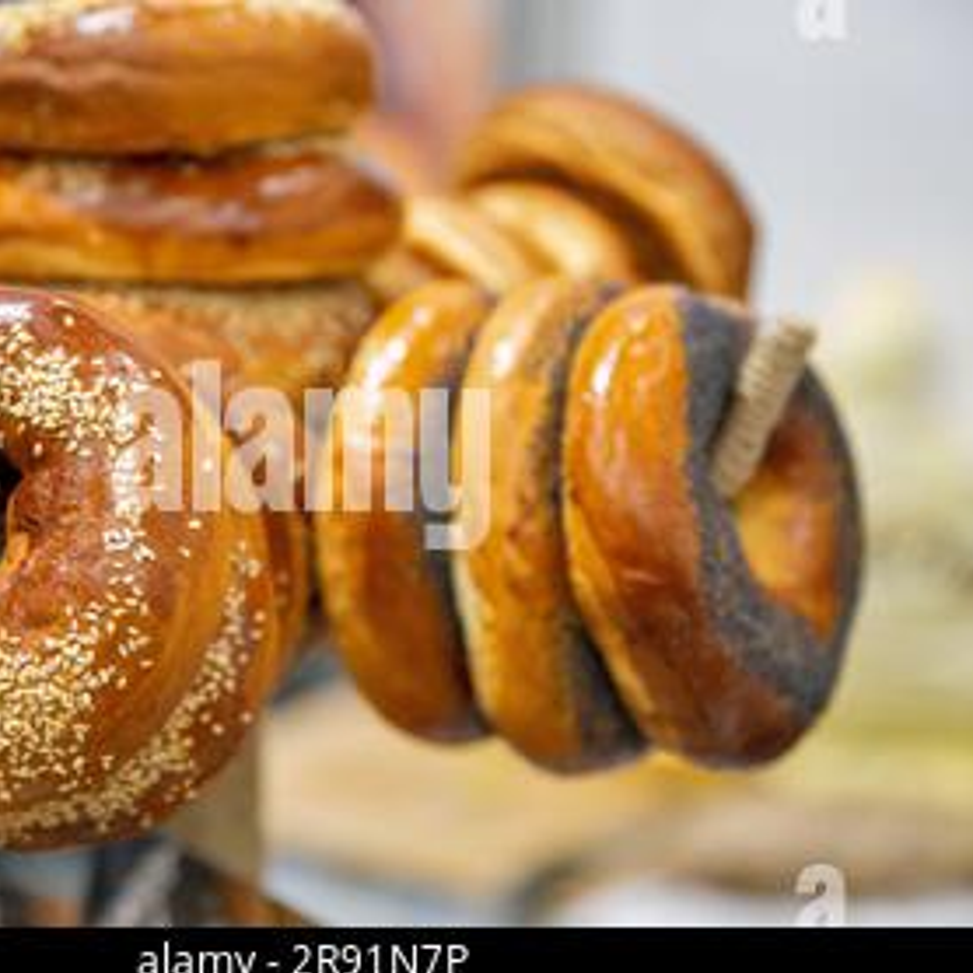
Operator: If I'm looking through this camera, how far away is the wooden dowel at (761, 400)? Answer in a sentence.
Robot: From the viewpoint of this photo, the wooden dowel at (761, 400) is 21.6 inches away.
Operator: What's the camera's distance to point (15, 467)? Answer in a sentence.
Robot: Point (15, 467) lies at roughly 20.1 inches from the camera.
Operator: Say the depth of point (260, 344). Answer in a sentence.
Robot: Measured from the camera, point (260, 344) is 22.7 inches away.
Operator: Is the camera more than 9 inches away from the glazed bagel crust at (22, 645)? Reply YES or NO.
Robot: YES
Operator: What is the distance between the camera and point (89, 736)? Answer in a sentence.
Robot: Seen from the camera, point (89, 736) lies at a depth of 19.4 inches.
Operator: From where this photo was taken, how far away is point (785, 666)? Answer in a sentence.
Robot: The depth at point (785, 666) is 21.7 inches.
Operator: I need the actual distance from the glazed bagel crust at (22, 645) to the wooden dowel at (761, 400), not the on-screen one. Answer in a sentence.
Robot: distance from the glazed bagel crust at (22, 645) to the wooden dowel at (761, 400) is roughly 6.3 inches
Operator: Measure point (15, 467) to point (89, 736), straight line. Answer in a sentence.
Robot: From point (15, 467) to point (89, 736) it is 2.1 inches.
